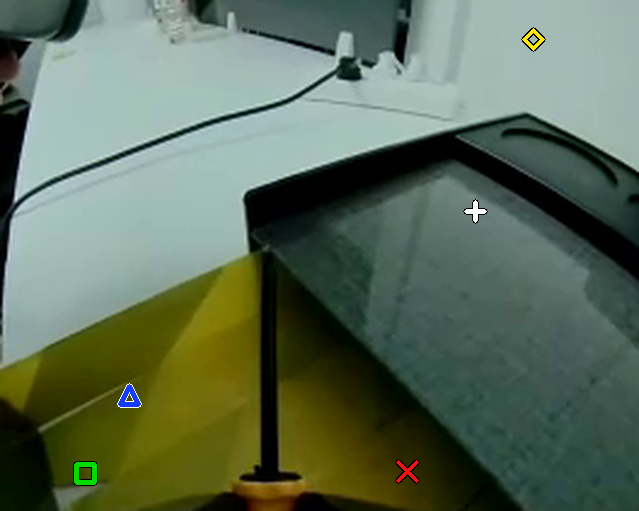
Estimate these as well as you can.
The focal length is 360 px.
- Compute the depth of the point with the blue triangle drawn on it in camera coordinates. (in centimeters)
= 15.4
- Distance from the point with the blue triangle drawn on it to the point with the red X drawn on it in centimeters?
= 13.6
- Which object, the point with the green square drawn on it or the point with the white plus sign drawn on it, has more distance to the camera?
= point with the white plus sign drawn on it
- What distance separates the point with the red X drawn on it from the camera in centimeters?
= 14.0
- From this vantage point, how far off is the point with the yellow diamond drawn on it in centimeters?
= 47.8
